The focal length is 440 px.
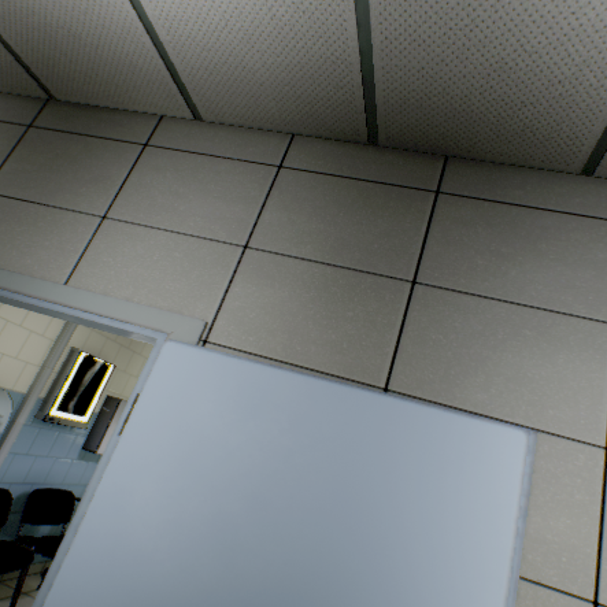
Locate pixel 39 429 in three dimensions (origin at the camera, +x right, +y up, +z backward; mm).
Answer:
(-2416, -1166, -4309)

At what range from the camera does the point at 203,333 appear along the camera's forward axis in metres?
1.98

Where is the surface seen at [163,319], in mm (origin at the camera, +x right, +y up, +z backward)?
(-614, -74, -2032)

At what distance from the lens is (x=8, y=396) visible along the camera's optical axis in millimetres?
3807

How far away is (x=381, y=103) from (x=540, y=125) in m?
0.68

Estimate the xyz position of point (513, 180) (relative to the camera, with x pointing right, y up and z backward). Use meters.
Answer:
(0.99, 0.58, -1.98)

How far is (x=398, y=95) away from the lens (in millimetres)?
1865

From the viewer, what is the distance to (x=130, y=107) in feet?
8.59

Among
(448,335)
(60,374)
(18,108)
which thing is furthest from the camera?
(60,374)

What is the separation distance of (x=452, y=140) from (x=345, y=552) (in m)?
1.75

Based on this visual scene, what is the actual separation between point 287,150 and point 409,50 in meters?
0.84

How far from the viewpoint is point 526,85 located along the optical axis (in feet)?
5.27

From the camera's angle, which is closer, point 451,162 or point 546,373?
point 546,373

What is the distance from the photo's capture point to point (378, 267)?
1.94 meters

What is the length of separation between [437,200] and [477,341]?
0.71 metres

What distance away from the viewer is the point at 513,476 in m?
1.31

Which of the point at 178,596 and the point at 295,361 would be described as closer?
the point at 178,596

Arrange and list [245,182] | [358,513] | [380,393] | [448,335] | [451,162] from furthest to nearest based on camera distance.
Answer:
1. [245,182]
2. [451,162]
3. [448,335]
4. [380,393]
5. [358,513]

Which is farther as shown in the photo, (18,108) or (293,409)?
(18,108)

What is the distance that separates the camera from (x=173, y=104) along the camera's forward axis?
2.46 metres

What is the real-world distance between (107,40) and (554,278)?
233 cm

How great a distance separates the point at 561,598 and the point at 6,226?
2986mm

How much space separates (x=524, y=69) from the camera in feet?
5.09
